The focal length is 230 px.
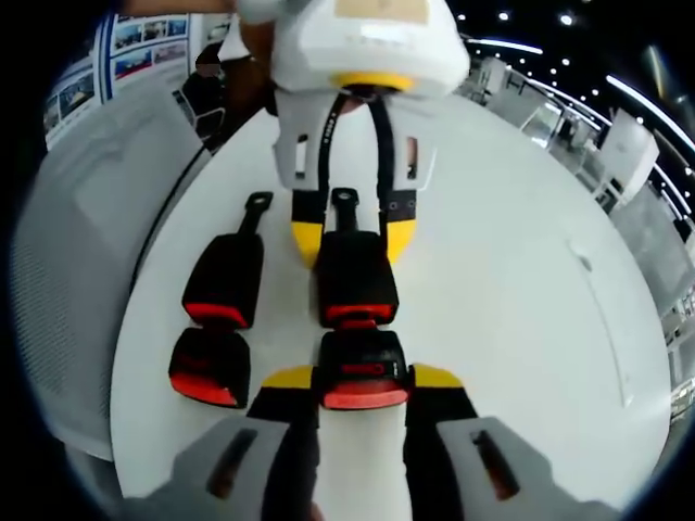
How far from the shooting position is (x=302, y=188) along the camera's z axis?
13.0 cm

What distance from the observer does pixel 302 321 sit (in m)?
0.156

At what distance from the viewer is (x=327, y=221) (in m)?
0.218

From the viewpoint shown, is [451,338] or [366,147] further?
[366,147]

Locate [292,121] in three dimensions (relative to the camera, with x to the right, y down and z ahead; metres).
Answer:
(-0.034, -0.079, 0.103)

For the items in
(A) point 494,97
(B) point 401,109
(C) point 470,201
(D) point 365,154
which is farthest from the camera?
(A) point 494,97

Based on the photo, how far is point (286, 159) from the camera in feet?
0.386

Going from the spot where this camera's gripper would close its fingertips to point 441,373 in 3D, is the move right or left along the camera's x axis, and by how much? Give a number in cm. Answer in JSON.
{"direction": "right", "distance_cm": 3.5}

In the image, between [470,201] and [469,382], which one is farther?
[470,201]

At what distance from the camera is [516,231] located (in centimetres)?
24.9

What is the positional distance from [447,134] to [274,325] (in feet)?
1.774

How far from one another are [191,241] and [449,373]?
0.240 meters

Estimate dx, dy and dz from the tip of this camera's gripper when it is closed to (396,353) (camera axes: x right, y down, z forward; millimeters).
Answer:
(19, -14, -6)

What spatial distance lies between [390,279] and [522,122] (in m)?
1.463

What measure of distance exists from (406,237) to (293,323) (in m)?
0.100

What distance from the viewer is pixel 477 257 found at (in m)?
0.210

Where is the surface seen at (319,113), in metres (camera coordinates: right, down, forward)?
(-0.019, -0.082, 0.102)

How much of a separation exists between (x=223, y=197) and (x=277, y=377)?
0.227m

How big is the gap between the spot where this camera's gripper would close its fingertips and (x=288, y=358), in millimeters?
50

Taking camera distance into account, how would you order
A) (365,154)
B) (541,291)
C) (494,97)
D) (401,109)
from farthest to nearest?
(494,97)
(365,154)
(541,291)
(401,109)

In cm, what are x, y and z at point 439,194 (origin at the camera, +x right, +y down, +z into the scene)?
(10.7, -9.1, 27.0)

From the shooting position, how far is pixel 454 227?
9.20 inches

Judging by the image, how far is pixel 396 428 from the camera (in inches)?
4.60

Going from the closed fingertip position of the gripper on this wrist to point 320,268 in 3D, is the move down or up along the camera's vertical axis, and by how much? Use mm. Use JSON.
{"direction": "up", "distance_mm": 60}

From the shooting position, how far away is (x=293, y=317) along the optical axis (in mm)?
157

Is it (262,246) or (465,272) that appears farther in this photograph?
(465,272)

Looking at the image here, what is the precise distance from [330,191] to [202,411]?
0.243 metres
